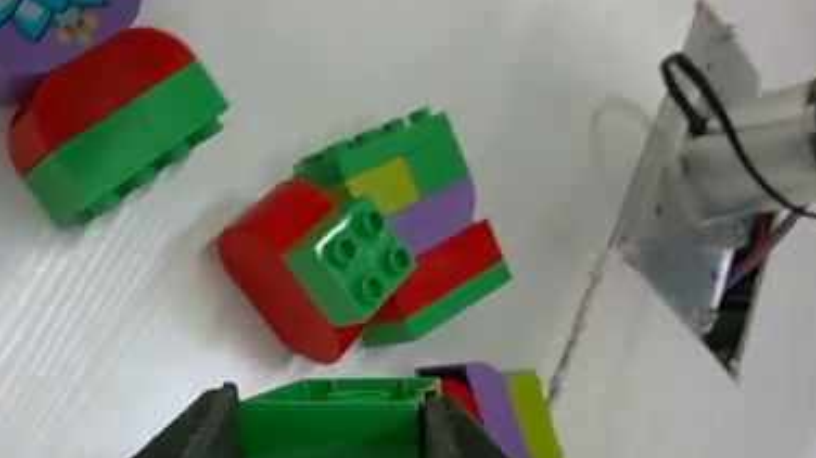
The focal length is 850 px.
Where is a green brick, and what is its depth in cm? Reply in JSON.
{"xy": [350, 261], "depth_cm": 27.7}
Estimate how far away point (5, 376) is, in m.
0.264
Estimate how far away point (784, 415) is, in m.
0.539
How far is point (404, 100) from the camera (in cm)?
37.9
